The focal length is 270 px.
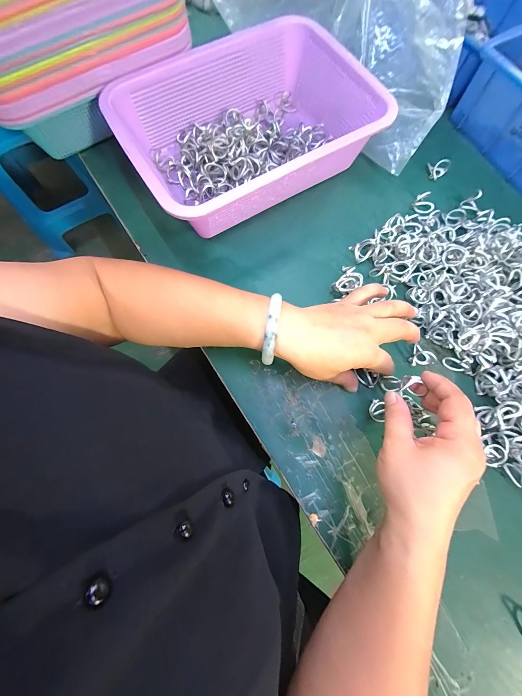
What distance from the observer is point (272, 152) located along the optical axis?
0.37m

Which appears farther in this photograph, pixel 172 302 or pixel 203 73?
pixel 203 73

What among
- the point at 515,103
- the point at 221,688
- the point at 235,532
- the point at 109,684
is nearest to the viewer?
the point at 109,684

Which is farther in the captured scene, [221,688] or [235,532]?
[235,532]

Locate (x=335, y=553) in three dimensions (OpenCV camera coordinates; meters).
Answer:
(0.074, 0.202, 0.262)

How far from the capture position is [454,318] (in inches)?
11.88

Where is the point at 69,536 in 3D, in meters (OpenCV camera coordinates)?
(-0.091, 0.090, 0.127)

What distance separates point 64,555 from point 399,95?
56.1cm

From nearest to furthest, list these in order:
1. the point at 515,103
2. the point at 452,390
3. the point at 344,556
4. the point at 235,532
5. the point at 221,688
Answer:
the point at 221,688, the point at 235,532, the point at 452,390, the point at 344,556, the point at 515,103

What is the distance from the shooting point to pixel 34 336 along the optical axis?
0.571 ft

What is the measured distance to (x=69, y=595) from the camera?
0.374 ft

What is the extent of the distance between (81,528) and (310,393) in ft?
0.74

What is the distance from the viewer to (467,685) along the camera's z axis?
0.23 metres

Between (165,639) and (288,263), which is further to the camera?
(288,263)

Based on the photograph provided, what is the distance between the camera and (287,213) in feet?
1.20

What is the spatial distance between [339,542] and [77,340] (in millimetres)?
300

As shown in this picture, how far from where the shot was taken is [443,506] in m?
0.18

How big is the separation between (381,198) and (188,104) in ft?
0.98

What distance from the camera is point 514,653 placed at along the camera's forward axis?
0.24 meters

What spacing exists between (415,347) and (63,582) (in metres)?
0.34

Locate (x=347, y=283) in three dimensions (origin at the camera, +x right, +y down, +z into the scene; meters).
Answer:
(0.102, -0.076, 0.313)

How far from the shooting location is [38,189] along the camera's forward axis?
1.37 metres

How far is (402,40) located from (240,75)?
0.21 metres
